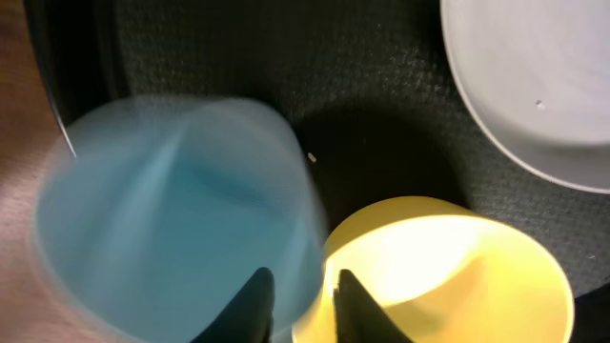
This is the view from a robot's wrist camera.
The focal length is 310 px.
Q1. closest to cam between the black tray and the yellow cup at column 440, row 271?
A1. The black tray.

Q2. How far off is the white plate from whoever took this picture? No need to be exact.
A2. 140 millimetres.

